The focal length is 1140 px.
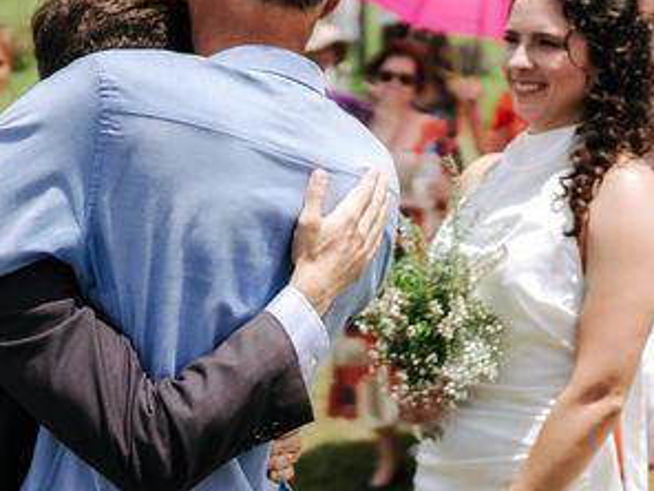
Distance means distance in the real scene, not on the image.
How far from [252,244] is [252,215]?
5 centimetres

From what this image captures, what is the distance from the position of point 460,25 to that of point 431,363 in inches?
133

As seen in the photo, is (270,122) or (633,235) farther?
(633,235)

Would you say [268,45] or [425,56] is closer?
[268,45]

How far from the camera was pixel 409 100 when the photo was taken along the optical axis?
6437 mm

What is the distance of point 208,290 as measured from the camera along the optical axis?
5.62 ft

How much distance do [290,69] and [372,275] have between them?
17.1 inches

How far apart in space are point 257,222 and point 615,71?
152cm

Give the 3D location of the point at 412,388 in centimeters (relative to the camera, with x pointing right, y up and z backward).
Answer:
(22, -37, -303)

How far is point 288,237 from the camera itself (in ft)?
5.87

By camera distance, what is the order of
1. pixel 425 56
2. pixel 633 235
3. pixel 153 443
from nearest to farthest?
pixel 153 443, pixel 633 235, pixel 425 56

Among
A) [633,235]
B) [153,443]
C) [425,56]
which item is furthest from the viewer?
[425,56]

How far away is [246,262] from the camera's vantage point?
68.8 inches

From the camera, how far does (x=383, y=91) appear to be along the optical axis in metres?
6.39

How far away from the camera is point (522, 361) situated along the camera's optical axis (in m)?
2.99

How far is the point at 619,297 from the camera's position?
2708 millimetres

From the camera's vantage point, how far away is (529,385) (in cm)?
299

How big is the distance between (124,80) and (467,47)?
2326 cm

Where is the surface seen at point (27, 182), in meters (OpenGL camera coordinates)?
(-0.41, 0.09, -1.53)

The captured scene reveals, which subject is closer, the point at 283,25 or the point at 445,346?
the point at 283,25

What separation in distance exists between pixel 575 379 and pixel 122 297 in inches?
54.8

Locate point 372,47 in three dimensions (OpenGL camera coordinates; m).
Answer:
(1.22, 5.41, -31.35)

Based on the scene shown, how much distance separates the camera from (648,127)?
294cm
